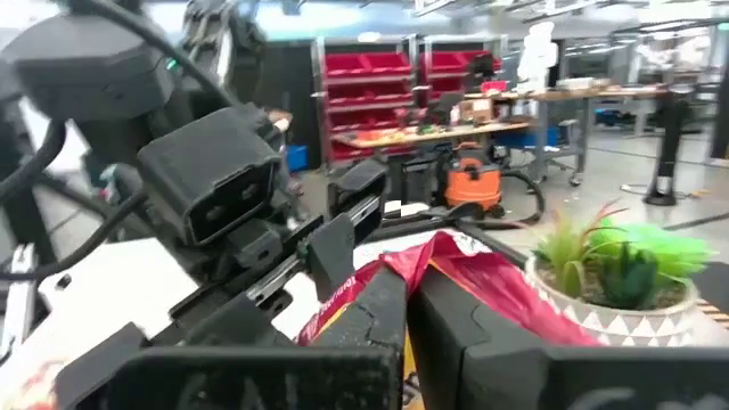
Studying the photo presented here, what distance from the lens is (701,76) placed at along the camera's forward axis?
407.2 cm

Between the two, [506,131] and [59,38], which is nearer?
[59,38]

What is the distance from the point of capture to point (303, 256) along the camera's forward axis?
0.194 m

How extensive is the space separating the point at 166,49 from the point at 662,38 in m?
5.949

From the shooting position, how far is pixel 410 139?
10.419 ft

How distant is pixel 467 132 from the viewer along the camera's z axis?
10.951 ft

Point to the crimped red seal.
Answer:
(457, 273)

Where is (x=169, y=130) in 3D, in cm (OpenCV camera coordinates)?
(-10.0, -4.0, 18.7)

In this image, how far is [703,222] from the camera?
2764 mm

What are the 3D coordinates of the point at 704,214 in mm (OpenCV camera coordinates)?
(2702, 51, 2915)

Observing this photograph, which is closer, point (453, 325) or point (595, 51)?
point (453, 325)

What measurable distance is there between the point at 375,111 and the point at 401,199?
1.542 meters

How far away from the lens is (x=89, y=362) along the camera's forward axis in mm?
139

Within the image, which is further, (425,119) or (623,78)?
(623,78)

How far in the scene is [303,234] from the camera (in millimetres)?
199

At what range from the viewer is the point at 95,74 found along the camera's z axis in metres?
0.157

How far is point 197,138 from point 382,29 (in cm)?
505.5

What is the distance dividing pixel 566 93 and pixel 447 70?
5.150ft
